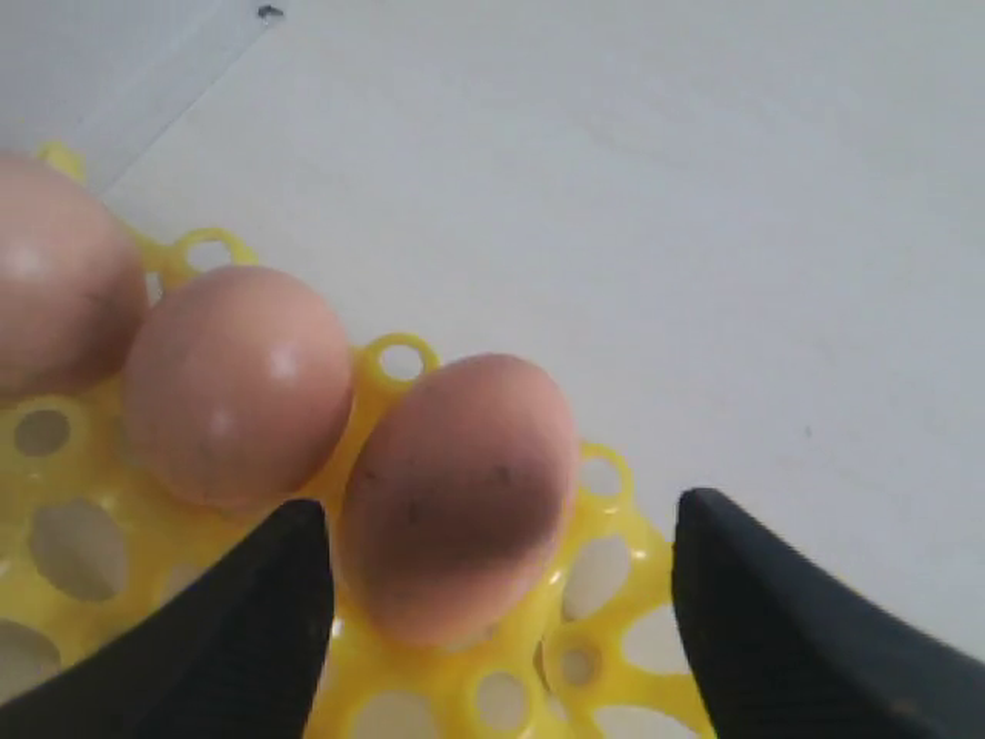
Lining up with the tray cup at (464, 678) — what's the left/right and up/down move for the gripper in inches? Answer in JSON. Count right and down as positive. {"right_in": -0.3, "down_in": 1.6}
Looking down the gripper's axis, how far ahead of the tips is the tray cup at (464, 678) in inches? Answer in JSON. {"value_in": 0.6}
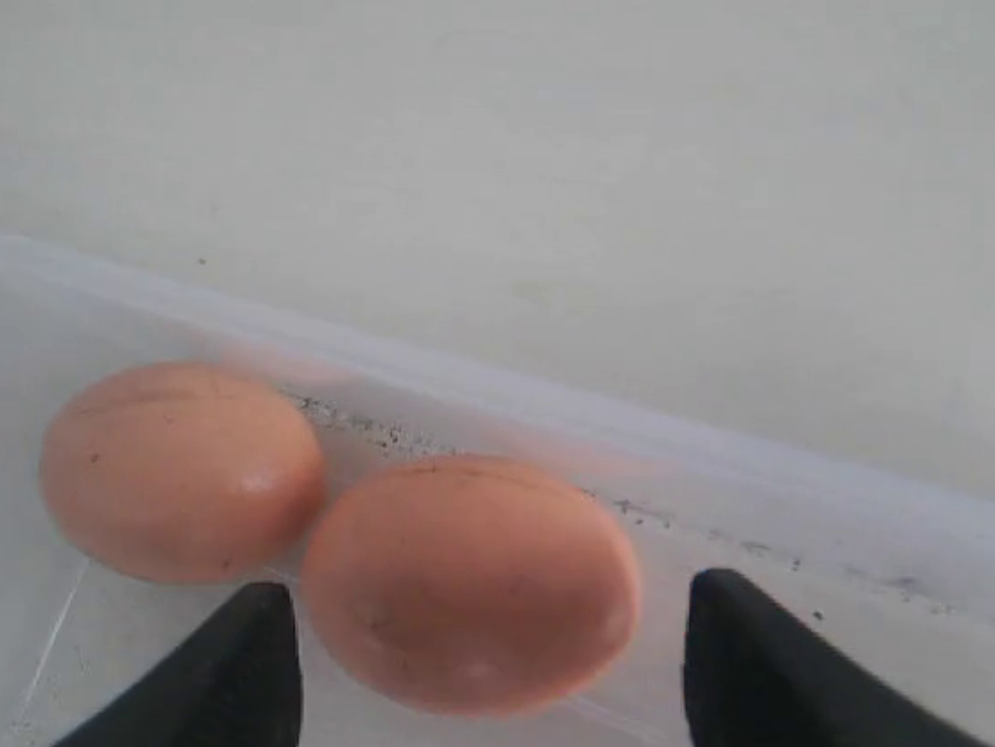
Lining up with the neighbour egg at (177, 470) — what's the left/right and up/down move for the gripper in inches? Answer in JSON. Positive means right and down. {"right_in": -2.1, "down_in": -0.3}
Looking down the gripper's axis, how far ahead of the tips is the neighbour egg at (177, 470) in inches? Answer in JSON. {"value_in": 1.7}
